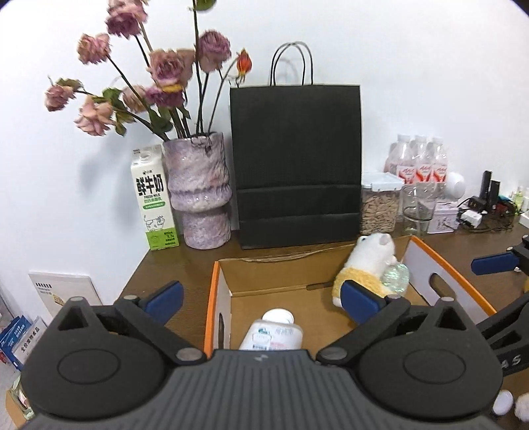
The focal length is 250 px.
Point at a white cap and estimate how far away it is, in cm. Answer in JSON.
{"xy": [280, 315], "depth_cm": 31.1}
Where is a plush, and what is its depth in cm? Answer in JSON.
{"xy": [372, 256], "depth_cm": 30.8}
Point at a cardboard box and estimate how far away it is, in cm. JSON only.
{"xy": [296, 282], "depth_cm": 38.1}
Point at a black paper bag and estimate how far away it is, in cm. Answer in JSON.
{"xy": [298, 138], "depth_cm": 44.4}
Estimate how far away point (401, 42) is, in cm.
43.6
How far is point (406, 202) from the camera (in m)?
0.496
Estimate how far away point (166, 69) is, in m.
0.294
